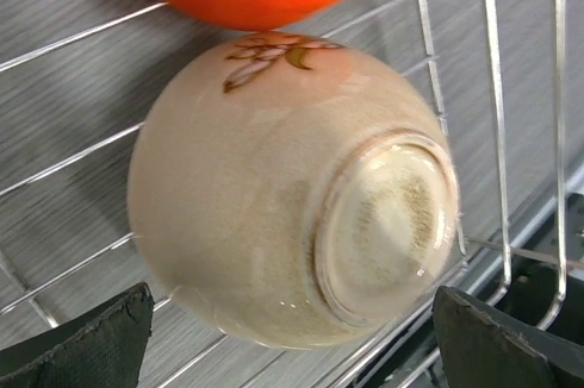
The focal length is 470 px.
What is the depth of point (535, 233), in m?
0.368
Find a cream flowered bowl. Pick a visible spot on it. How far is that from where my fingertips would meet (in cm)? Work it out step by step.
Where the fingertips would meet: at (296, 293), depth ≈ 14.9 cm
Cream flowered bowl: at (294, 182), depth ≈ 11.5 cm
Ahead = object depth - fingertip depth = 11.5 - 14.9 = -3.4 cm
Right of the fingertips ≈ 0.0 cm
Down from the fingertips ≈ -3.1 cm
Distance = √(ahead² + right² + down²) = √((-3.4)² + 0.0² + (-3.1)²) = 4.6 cm
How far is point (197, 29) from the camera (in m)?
0.177
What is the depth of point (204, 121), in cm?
12.5
